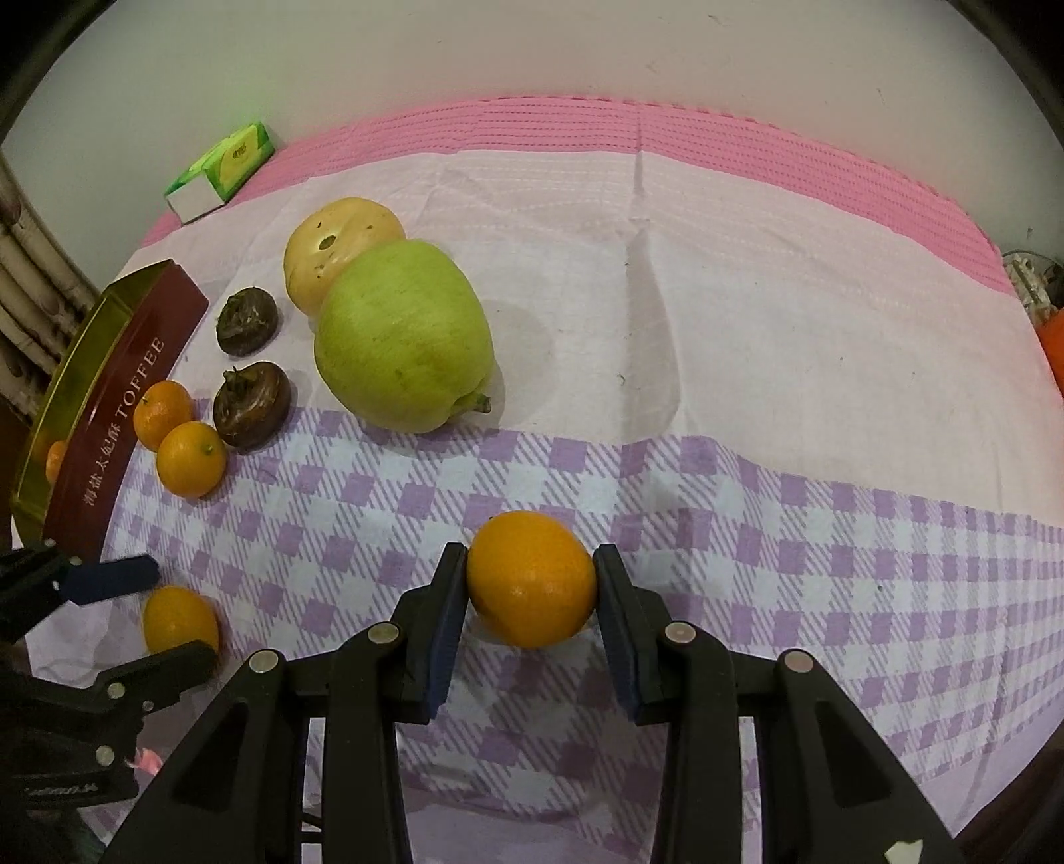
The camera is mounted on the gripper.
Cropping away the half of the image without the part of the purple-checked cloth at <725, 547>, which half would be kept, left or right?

right

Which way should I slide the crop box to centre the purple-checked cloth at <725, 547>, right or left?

right

